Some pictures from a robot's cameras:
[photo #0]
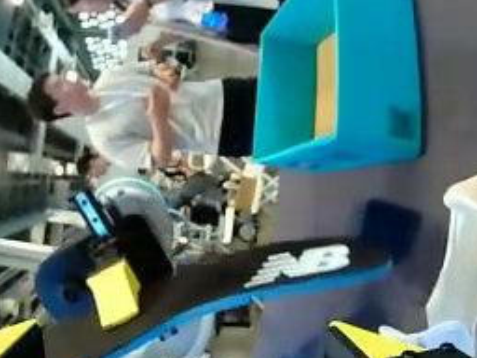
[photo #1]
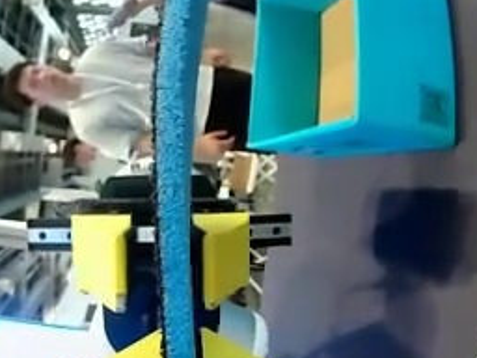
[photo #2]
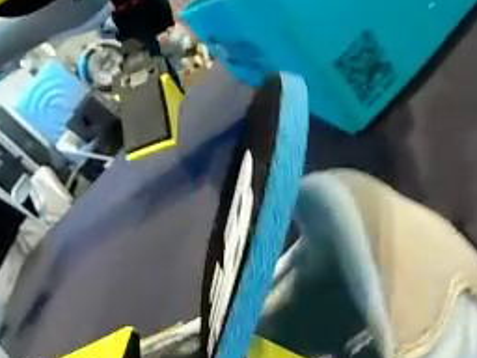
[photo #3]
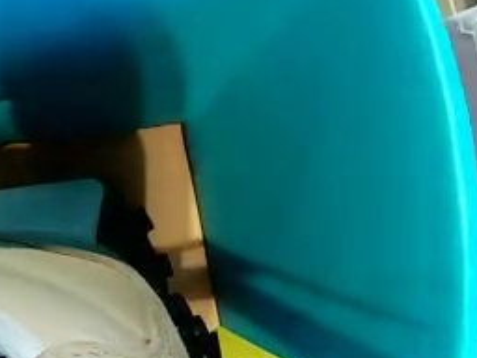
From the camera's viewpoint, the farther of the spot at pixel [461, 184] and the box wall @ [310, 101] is the box wall @ [310, 101].
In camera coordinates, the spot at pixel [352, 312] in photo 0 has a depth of 61.6 cm.
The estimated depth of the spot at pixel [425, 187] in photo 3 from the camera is 6.8 cm.
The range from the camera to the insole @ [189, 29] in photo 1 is 6.5 cm.
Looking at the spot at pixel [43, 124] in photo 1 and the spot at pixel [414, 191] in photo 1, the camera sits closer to the spot at pixel [414, 191] in photo 1.
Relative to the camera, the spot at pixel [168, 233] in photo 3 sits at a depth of 17.6 cm.
